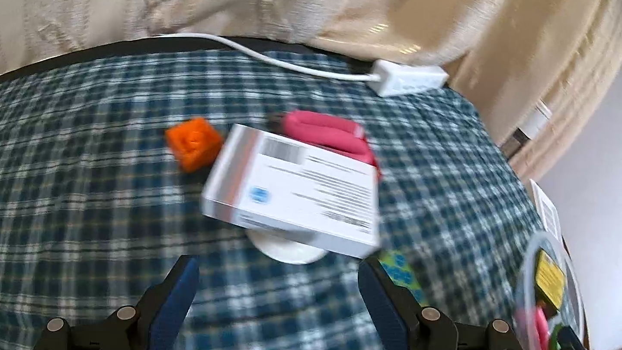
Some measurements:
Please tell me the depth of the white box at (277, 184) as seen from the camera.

153 mm from the camera.

